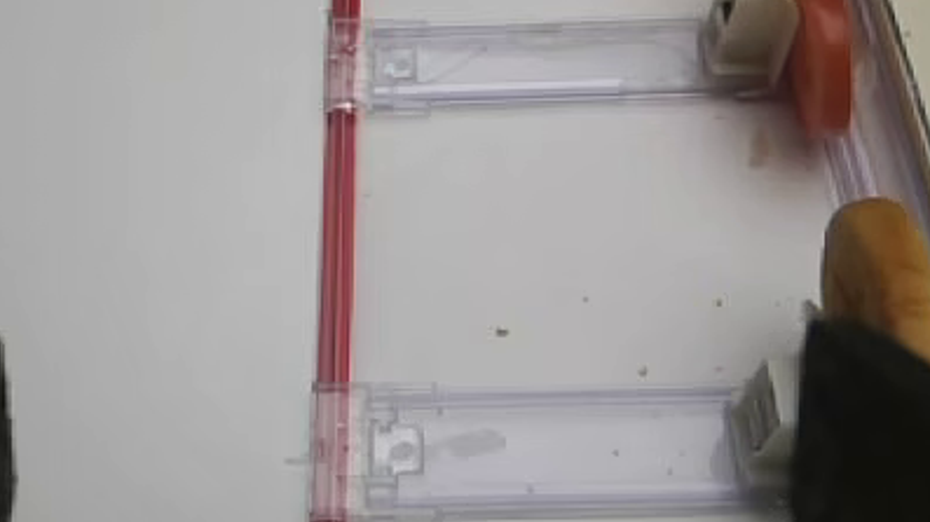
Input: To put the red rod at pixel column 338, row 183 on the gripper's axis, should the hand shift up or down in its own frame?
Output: down
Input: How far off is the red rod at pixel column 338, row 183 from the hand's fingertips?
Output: roughly 26.0cm
